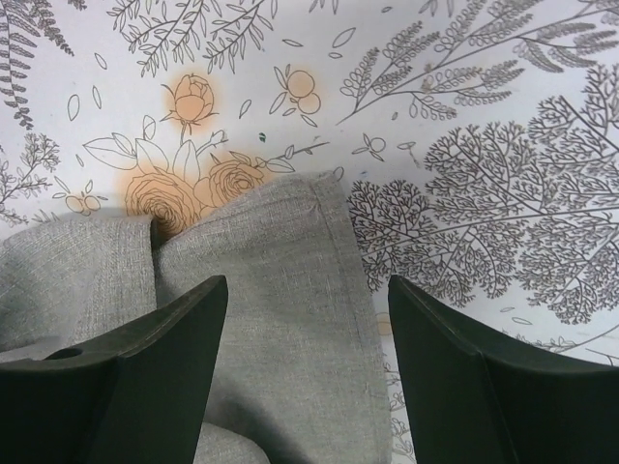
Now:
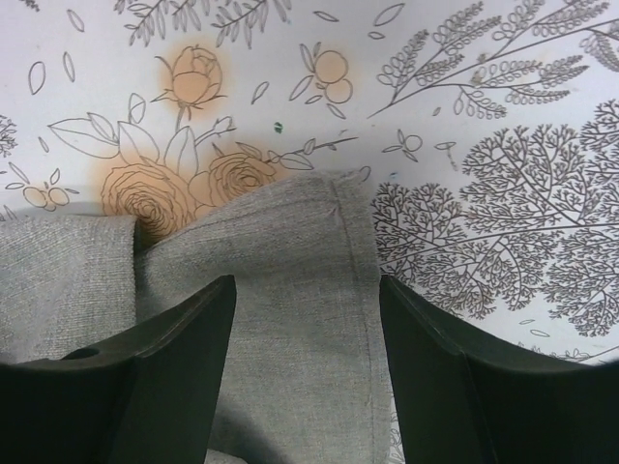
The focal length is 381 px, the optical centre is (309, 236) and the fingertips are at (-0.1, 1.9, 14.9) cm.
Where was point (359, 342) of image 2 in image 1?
[349, 329]
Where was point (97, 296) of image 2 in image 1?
[124, 279]
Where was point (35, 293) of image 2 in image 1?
[71, 281]
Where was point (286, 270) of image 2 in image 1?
[278, 262]
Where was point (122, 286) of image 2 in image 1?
[143, 271]
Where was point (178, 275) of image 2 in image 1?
[185, 266]
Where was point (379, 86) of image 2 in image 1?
[343, 97]
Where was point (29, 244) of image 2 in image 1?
[66, 239]
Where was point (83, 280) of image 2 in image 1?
[111, 267]
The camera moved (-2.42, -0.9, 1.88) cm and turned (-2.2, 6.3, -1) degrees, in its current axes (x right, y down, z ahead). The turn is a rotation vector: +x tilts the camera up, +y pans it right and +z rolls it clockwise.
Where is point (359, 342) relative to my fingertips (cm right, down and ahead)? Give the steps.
Same point in image 1: (349, 329)
Lens distortion: small
Without the rotation = (349, 329) rotated by (2.2, -6.3, 1) degrees = (305, 313)
Parallax in x = 305 - 359 = -54 px
Pixels from centre = 305 - 309 = -4 px
Depth = (focal length * move right - pixels from centre * move ahead) / parallax = (381 * (-2.42) - (-4) * 1.88) / (-54) = (-922.02 - (-7.52)) / (-54) = -914.5 / (-54) = 16.9 cm
Right of the camera = (x - centre x) * depth / focal length = (359 - 309) * 16.9 / 381 = 2.2 cm
Down from the camera = (y - centre y) * depth / focal length = (342 - 236) * 16.9 / 381 = 4.7 cm
Offset = (right, down, depth) - fingertips = (2.2, 4.7, 16.9) - (-0.1, 1.9, 14.9) = (2.3, 2.8, 2.0) cm
Would the fingertips close on that exact spot? no
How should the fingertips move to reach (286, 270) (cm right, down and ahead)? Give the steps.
Same point in image 1: (278, 262)
Lens distortion: small
Without the rotation = (278, 262) rotated by (2.2, -6.3, 1) degrees = (235, 247)
Parallax in x = 235 - 286 = -51 px
Pixels from centre = 235 - 309 = -74 px
Depth = (focal length * move right - pixels from centre * move ahead) / parallax = (381 * (-2.42) - (-74) * 1.88) / (-51) = (-922.02 - (-139.12)) / (-51) = -782.9 / (-51) = 15.4 cm
Right of the camera = (x - centre x) * depth / focal length = (286 - 309) * 15.4 / 381 = -0.9 cm
Down from the camera = (y - centre y) * depth / focal length = (270 - 236) * 15.4 / 381 = 1.4 cm
Offset = (right, down, depth) - fingertips = (-0.9, 1.4, 15.4) - (-0.1, 1.9, 14.9) = (-0.8, -0.5, 0.5) cm
Would the fingertips close on that exact spot? maybe
